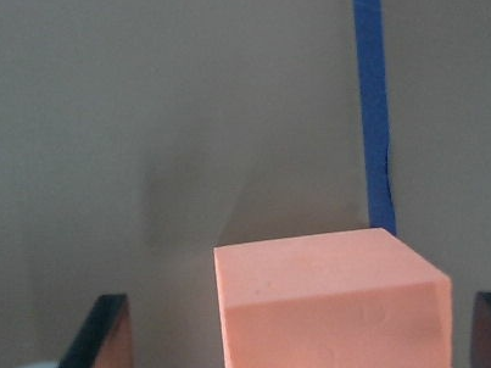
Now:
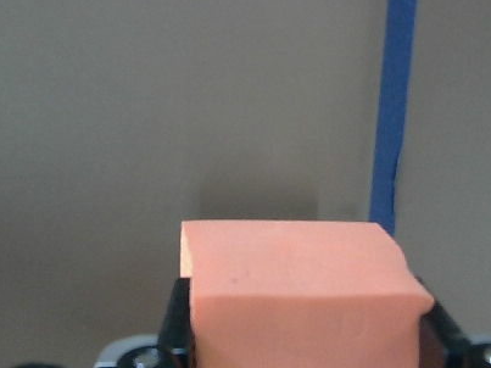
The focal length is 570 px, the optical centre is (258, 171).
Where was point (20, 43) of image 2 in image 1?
[27, 103]
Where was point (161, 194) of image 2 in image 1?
[174, 219]
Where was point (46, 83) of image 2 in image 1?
[56, 135]
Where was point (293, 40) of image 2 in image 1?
[272, 61]
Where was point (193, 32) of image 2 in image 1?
[179, 68]
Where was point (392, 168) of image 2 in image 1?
[384, 163]
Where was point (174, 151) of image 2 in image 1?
[180, 178]
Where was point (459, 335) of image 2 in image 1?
on the gripper
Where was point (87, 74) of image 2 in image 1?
[90, 122]
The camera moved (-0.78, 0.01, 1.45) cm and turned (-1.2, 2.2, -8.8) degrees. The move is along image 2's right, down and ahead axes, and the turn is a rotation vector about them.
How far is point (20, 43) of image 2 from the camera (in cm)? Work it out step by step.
Match in image 1: (27, 103)
Lens distortion: small
Without the rotation = (27, 103) rotated by (1.2, -2.2, 8.8) degrees = (15, 53)
Disparity in y = 53 - 43 = 10 px
Pixels from centre = 53 - 171 = -118 px
Depth = (focal length · move down - pixels from centre · move ahead) / disparity = (570 · 0.01 - (-118) · 1.45) / 10 = (5.7 - (-171.1)) / 10 = 176.8 / 10 = 17.7 cm
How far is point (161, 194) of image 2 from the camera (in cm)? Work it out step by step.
Match in image 1: (174, 219)
Lens distortion: small
Without the rotation = (174, 219) rotated by (1.2, -2.2, 8.8) degrees = (146, 192)
Disparity in x = 146 - 161 = -15 px
Pixels from centre = 146 - 258 = -112 px
Depth = (focal length · move right - pixels from centre · move ahead) / disparity = (570 · (-0.78) - (-112) · 1.45) / (-15) = (-444.6 - (-162.4)) / (-15) = -282.2 / (-15) = 18.8 cm
